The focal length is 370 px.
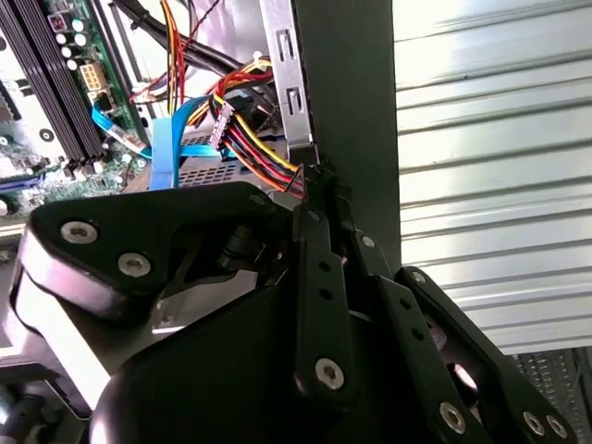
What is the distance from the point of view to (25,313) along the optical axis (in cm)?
7.2

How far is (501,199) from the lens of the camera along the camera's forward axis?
37.9cm

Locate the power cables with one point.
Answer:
(251,139)

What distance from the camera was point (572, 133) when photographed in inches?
13.45

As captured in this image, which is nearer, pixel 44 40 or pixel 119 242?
pixel 119 242

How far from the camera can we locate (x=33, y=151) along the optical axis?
334 mm

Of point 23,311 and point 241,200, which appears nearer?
point 23,311

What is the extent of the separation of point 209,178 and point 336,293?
166 mm

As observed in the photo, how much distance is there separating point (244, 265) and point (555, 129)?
360mm

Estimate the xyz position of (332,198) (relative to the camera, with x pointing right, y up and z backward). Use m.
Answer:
(0.015, 0.009, -0.148)

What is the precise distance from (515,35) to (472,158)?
10.9 cm

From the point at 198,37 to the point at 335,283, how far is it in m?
0.275

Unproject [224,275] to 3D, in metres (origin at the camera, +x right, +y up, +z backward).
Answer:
(-0.021, -0.016, -0.109)

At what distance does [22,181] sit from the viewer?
0.346m

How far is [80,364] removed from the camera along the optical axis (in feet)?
0.214

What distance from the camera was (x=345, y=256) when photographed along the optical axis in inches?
4.89

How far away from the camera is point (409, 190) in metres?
0.375

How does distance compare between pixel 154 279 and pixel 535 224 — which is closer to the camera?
pixel 154 279
